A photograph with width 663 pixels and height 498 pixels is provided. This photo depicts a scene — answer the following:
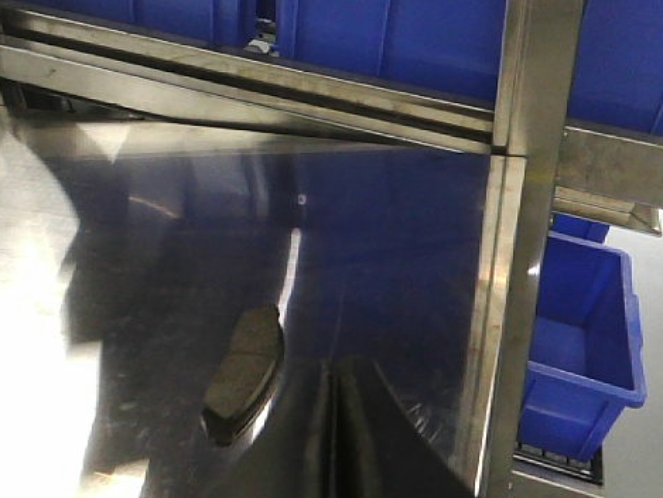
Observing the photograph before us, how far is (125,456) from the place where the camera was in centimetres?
40.3

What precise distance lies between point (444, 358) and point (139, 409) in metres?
0.197

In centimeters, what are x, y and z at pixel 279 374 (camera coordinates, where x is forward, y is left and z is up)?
(45.0, 3.4, -8.1)

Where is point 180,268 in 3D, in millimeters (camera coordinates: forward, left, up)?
(550, 119, -15)

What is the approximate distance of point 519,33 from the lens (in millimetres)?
609

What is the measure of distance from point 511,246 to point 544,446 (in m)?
0.640

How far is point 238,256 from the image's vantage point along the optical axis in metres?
0.561

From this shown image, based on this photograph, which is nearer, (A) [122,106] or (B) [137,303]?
(B) [137,303]

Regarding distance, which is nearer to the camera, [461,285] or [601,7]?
[461,285]

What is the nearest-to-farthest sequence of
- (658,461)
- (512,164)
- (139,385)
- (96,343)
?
1. (139,385)
2. (96,343)
3. (512,164)
4. (658,461)

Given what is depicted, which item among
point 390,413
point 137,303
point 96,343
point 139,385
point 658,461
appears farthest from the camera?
point 658,461

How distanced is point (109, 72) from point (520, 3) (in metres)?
0.442

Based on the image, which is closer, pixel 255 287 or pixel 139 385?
pixel 139 385

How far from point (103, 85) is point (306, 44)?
23.1 centimetres

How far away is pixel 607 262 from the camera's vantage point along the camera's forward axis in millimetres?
1252

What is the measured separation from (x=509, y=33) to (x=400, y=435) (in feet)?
1.917

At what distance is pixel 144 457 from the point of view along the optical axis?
0.402m

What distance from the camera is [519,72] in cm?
63.0

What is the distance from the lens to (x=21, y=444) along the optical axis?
0.412 meters

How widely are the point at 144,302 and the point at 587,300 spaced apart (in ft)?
3.292

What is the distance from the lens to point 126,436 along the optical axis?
0.415m

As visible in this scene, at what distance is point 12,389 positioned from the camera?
447 millimetres

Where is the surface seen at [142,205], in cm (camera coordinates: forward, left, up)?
(62.8, 17.0, 3.9)
